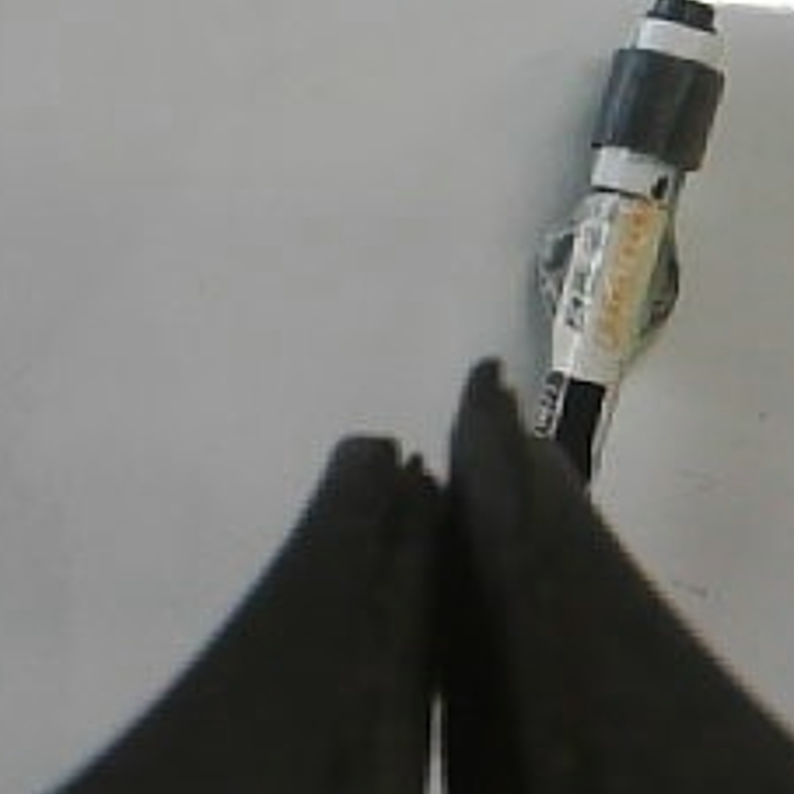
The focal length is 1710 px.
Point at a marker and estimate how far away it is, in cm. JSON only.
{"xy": [666, 85], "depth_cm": 34.6}
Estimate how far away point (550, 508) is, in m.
0.11
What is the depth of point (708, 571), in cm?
37.5
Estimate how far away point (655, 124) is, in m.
0.35
